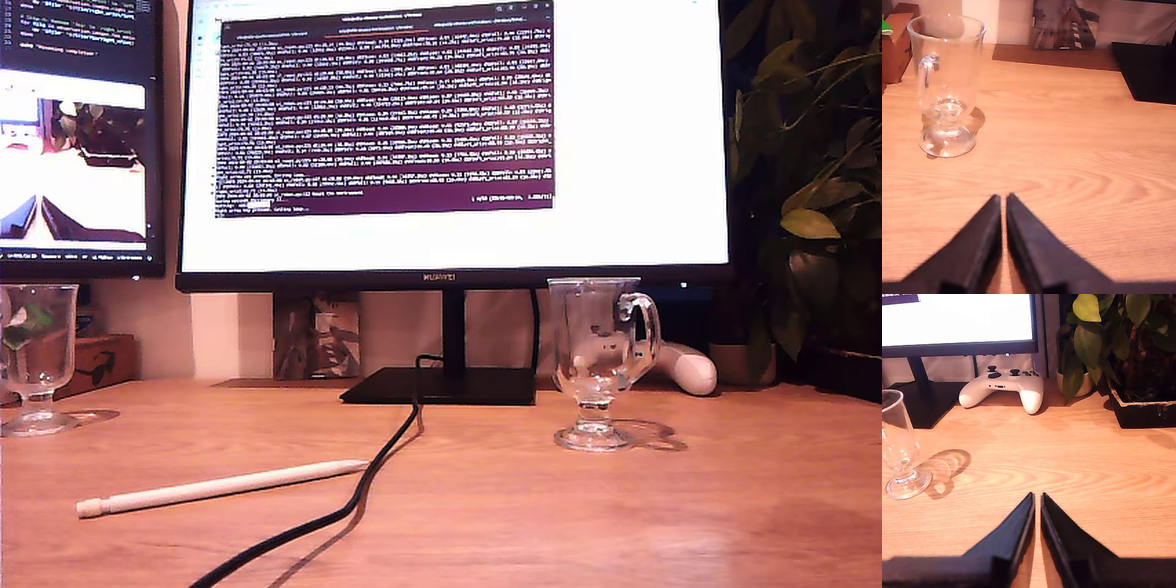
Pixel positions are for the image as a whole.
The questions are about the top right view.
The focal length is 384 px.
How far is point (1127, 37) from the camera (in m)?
0.608
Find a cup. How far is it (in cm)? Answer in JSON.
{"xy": [946, 83], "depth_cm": 30.2}
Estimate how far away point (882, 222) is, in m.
0.276
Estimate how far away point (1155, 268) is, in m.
0.261
